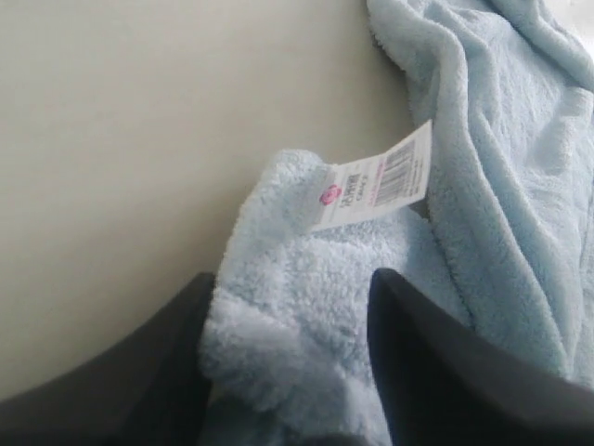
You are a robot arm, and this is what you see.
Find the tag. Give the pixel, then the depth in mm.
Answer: <376, 180>, 145 mm
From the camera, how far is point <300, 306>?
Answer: roughly 116 mm
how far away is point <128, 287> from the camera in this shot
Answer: roughly 137 mm
